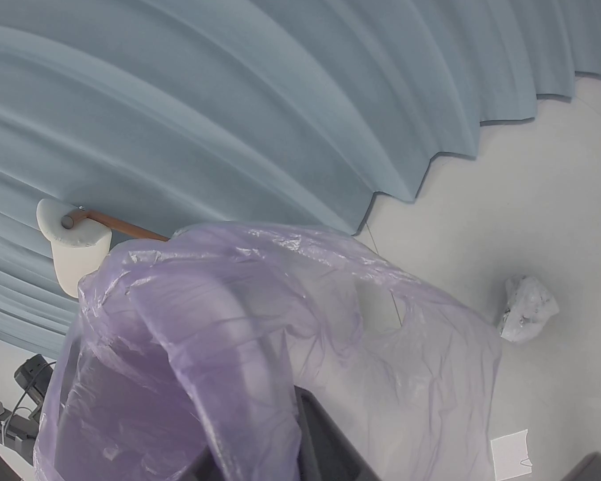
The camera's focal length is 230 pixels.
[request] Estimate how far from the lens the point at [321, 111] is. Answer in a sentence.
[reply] It's roughly 48.1 centimetres from the lens.
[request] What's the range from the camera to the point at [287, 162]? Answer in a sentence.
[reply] The depth is 49.6 centimetres.
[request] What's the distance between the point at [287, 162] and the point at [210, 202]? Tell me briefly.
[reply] Looks like 20.6 centimetres.
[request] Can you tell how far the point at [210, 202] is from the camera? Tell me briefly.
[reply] Roughly 53.5 centimetres from the viewpoint.
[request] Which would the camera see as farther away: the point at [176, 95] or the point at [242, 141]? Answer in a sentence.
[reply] It would be the point at [242, 141].
